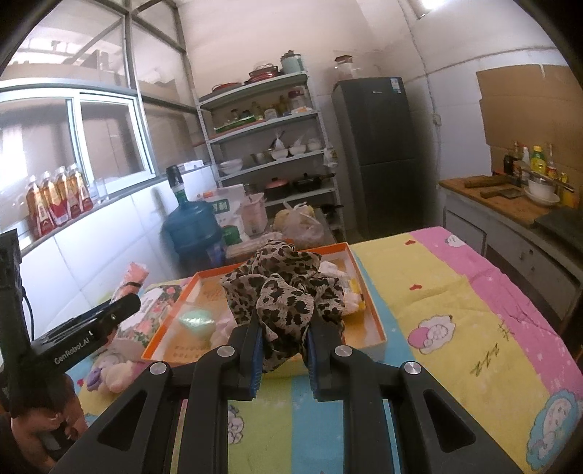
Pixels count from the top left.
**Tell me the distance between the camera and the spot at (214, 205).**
4.2 ft

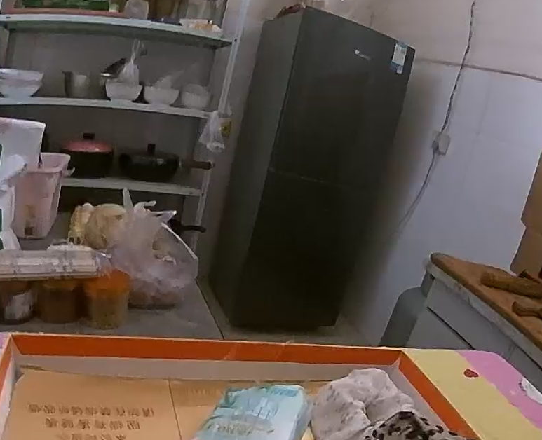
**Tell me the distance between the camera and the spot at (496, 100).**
5.2 ft

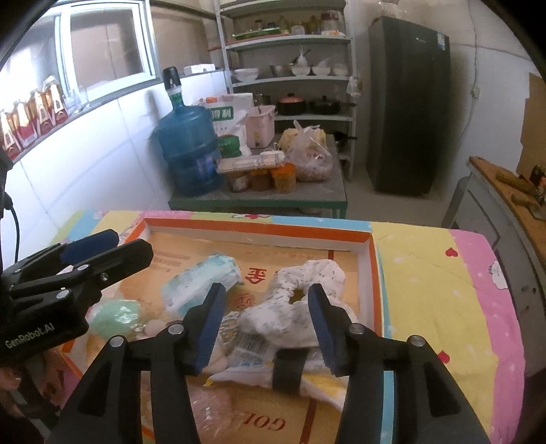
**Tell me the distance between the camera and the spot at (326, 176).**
2.7 ft

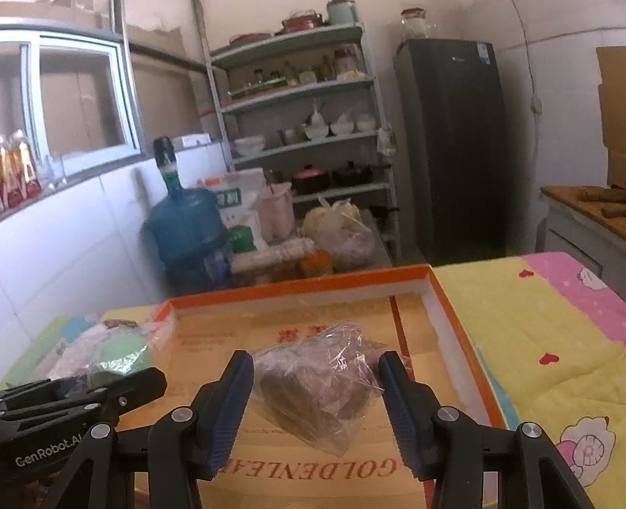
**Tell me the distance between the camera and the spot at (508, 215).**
5.2 ft

